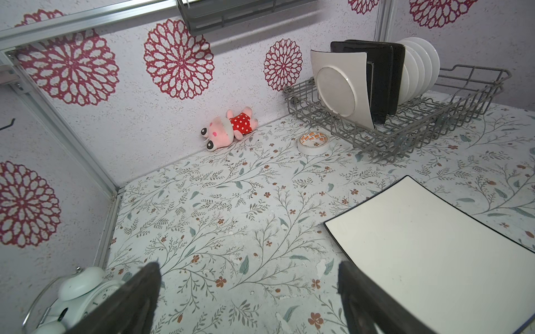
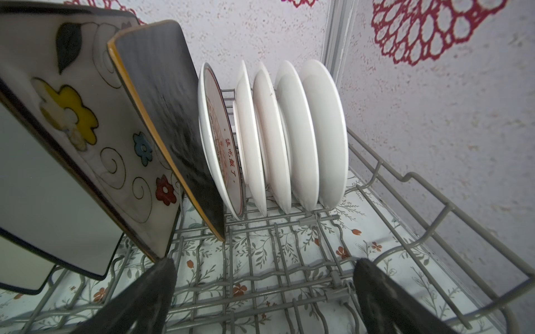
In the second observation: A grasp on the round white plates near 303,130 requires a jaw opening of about 0.023 m.
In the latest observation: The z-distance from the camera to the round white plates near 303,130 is 0.165 m.
